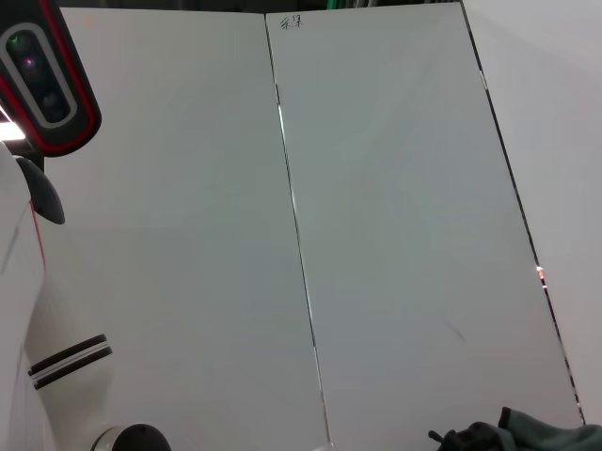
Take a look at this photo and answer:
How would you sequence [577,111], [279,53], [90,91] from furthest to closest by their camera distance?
[279,53], [577,111], [90,91]

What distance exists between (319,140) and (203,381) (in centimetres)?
44.0

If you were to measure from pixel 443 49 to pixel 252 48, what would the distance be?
1.184ft

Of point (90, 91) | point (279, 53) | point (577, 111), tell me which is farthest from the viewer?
point (279, 53)

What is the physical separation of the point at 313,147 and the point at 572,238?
435 mm

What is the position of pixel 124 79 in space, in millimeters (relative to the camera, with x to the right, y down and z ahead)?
(-305, -248, 961)

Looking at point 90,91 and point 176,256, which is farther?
point 176,256

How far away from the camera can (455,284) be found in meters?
0.927

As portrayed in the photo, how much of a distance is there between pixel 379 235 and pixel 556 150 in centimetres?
30.2

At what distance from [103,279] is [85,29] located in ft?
1.464

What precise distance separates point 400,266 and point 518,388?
0.256m

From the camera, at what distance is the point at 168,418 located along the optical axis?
31.02 inches

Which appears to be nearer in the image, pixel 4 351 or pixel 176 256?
pixel 4 351

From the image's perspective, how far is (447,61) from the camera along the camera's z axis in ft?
3.533

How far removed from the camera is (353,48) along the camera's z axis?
41.70 inches

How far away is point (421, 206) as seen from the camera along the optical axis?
38.09 inches

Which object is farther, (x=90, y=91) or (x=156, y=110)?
(x=156, y=110)

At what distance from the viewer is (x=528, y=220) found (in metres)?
0.978

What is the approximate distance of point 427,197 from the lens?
97.4 cm

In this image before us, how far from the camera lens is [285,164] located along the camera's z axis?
95.8 cm

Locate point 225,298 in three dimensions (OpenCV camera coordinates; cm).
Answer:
(-12.4, 10.7, 86.0)

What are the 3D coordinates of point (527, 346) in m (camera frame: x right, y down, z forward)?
(0.347, 0.188, 0.905)

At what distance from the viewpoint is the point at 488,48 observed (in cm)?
105.2
